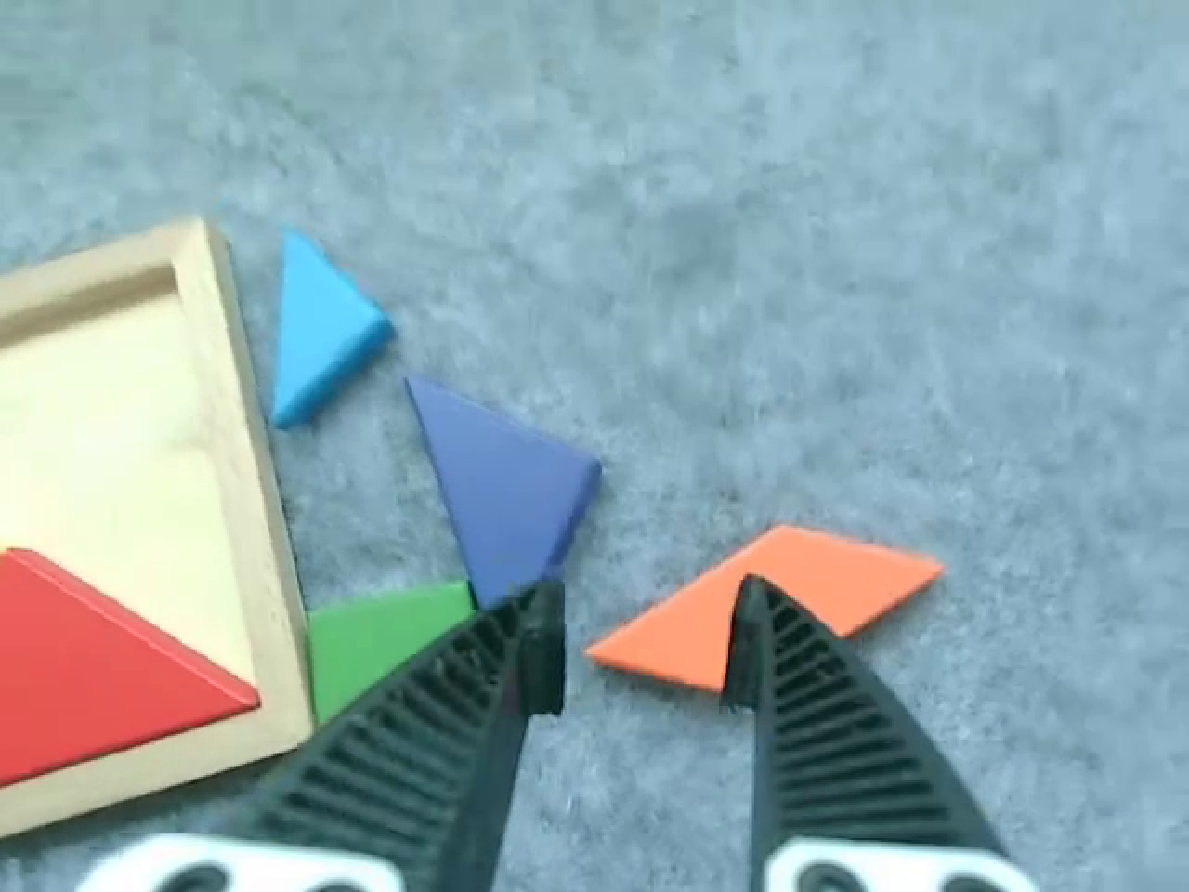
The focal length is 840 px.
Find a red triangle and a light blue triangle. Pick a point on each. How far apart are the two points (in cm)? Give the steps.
Red triangle: pixel (97, 682), depth ≈ 18.0 cm
Light blue triangle: pixel (331, 329), depth ≈ 19.5 cm
Gap across the image ≈ 9.0 cm
Depth gap = 19.5 - 18.0 = 1.5 cm
Distance = sqrt(gap across the image^2 + depth gap^2) = sqrt(9.0^2 + 1.5^2) = 9.1 cm
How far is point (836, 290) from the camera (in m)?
0.201
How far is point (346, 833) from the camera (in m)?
0.079
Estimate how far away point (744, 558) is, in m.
0.182
